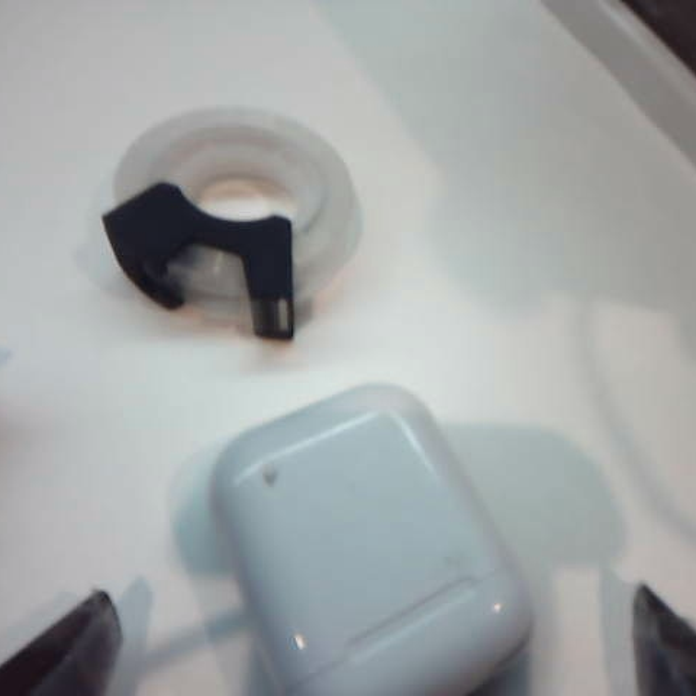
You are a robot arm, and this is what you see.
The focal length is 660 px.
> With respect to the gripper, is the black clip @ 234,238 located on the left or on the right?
Left.
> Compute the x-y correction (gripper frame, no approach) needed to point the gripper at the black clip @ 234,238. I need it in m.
Left: 0.032 m and up: 0.035 m.
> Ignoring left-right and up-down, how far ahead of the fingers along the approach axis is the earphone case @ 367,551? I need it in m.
0.011 m.
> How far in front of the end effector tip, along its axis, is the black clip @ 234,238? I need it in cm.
6.0 cm.
